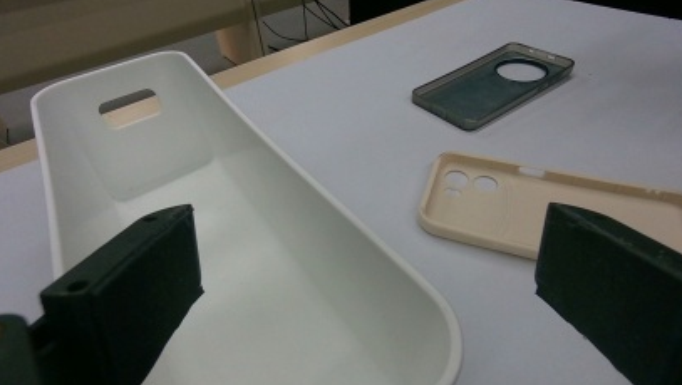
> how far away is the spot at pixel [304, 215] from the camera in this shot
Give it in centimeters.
Approx. 17.5 centimeters
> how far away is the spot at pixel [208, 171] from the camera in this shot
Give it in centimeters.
Approx. 30.2 centimeters
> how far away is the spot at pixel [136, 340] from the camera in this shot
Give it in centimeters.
Approx. 6.6 centimeters
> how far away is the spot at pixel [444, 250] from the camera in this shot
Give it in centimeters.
Approx. 23.0 centimeters
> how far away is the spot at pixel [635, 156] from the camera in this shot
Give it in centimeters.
Approx. 28.6 centimeters
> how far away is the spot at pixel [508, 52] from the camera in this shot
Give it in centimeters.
Approx. 42.7 centimeters
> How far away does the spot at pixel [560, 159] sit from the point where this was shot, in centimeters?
Approx. 28.8 centimeters
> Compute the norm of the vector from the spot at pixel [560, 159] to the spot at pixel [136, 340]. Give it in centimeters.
Approx. 31.1 centimeters
